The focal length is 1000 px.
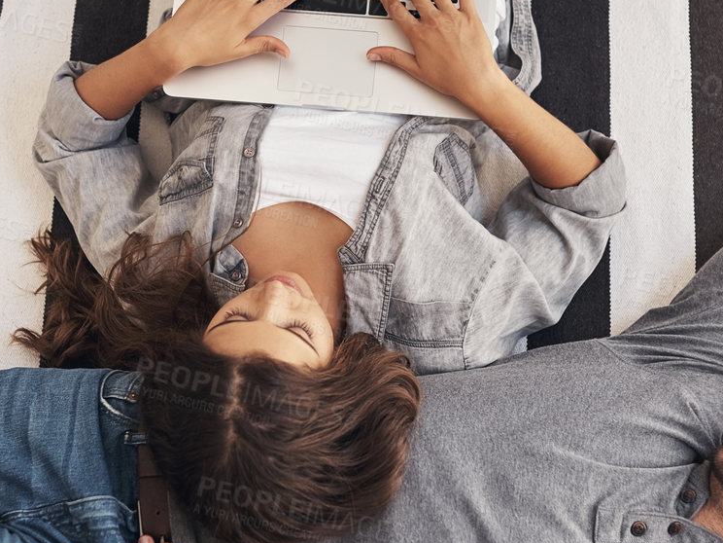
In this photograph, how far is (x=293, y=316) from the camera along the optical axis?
1.22 meters

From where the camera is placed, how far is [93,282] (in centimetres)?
151

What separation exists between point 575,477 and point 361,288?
36 cm

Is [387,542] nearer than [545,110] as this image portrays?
Yes

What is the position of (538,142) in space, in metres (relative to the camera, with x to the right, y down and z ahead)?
(0.24, -0.18, 1.38)

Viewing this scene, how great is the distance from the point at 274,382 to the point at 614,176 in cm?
59

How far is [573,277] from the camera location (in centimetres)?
145

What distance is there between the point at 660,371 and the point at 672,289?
26 cm

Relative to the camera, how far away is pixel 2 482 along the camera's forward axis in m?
1.35

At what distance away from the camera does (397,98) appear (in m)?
1.39

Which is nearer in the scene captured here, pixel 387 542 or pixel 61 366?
pixel 387 542

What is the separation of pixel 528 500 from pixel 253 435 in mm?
374

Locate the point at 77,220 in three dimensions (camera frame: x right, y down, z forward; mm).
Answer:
(-423, -76, 1461)

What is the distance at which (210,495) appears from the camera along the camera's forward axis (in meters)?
1.20

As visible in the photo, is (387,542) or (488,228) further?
(488,228)

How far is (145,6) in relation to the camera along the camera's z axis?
1.63m

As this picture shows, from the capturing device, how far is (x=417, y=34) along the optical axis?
1.36 m

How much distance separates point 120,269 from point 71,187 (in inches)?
6.1

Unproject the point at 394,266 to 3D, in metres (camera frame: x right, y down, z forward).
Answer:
(0.04, -0.01, 1.36)

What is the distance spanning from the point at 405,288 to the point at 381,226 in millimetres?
90

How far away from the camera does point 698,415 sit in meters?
1.39
